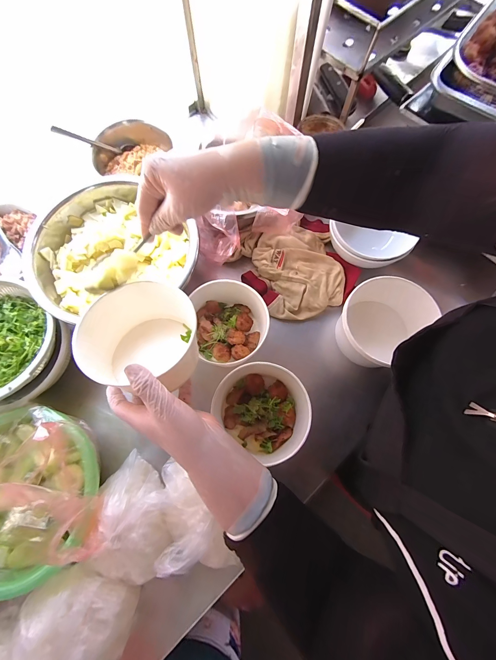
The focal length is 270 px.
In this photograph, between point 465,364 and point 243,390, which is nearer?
point 465,364

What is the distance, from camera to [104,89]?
0.64 m

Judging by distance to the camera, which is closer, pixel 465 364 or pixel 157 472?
pixel 465 364

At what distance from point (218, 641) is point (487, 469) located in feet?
3.36

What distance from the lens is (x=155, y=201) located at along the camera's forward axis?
0.29 m

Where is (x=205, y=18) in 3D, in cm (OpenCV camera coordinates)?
(-7.6, -54.6, 47.9)

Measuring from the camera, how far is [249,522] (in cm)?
25.2

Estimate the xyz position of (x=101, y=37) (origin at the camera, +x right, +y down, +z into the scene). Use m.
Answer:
(-0.309, -0.612, 0.565)

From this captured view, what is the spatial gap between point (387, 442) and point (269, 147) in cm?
29.4

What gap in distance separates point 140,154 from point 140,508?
638 millimetres

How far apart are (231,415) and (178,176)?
32.8 centimetres

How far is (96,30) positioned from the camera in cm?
55.6

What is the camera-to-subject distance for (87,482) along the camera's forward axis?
0.36m

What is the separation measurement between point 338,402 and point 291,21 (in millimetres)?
580

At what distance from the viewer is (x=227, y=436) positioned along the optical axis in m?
0.29

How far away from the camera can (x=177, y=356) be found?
0.36m

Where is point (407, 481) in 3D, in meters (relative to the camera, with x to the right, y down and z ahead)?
(0.124, 0.119, 0.214)

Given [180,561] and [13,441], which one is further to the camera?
[13,441]

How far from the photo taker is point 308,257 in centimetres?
49.5

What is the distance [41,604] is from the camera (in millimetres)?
324

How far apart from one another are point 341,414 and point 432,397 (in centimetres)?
23.8

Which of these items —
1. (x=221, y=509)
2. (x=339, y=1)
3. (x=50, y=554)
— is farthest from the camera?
(x=339, y=1)

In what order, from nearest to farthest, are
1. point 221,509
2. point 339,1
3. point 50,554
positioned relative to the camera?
point 221,509 < point 50,554 < point 339,1
